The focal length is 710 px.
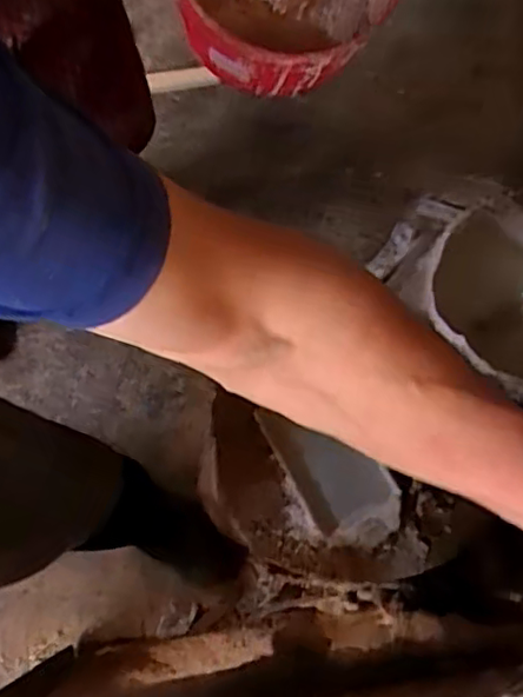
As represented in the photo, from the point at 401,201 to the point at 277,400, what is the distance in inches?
46.27

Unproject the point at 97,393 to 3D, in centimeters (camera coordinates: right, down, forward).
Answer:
(-30.3, 8.1, 128.9)

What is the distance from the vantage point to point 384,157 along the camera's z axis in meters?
1.584

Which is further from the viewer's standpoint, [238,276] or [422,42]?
[422,42]

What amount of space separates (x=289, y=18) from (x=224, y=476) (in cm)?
50.4

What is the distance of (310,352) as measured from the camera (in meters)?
0.328

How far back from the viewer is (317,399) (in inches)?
13.63

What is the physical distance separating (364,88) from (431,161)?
0.216 metres

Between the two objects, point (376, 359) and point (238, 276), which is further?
point (376, 359)

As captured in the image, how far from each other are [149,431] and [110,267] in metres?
1.080

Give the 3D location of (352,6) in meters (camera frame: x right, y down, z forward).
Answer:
(0.078, -0.295, 0.605)

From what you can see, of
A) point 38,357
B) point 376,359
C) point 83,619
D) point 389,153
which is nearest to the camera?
point 376,359

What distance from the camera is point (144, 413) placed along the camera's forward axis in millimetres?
1295

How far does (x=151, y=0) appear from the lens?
144.3 cm

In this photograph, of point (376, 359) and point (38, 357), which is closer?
point (376, 359)

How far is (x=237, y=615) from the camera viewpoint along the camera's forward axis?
118.3 centimetres

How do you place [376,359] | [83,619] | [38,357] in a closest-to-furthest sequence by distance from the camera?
[376,359], [83,619], [38,357]

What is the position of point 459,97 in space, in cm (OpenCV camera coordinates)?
(40.5, -51.9, 147.1)

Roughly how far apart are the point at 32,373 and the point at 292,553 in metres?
0.666

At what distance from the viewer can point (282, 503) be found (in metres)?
0.836

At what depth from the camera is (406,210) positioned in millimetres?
1432

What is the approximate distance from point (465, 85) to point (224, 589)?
107.6cm

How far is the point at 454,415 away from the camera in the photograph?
35.7 centimetres
